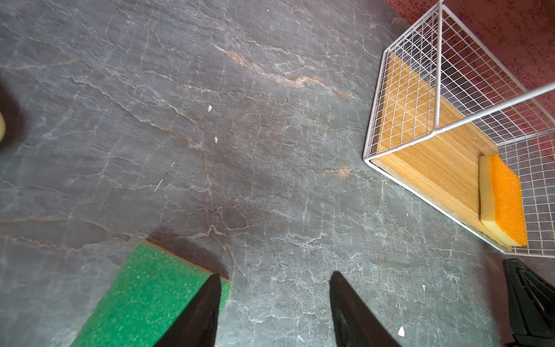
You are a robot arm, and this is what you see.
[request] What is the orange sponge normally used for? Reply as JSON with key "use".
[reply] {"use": "cleaning"}
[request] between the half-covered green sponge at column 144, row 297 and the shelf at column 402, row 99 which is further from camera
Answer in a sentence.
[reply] For the half-covered green sponge at column 144, row 297 versus the shelf at column 402, row 99, the deeper object is the shelf.
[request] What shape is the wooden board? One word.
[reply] Rectangular
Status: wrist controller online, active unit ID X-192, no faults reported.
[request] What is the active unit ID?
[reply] The active unit ID is X-192.
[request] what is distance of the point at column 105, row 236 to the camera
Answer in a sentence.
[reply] From the look of it, the point at column 105, row 236 is 13.2 cm from the camera.
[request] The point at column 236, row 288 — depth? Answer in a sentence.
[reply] The distance between the lens and the point at column 236, row 288 is 15.6 cm.
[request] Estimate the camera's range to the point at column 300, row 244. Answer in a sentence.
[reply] The camera sees the point at column 300, row 244 at a depth of 18.6 cm.
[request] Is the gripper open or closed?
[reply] It is open.
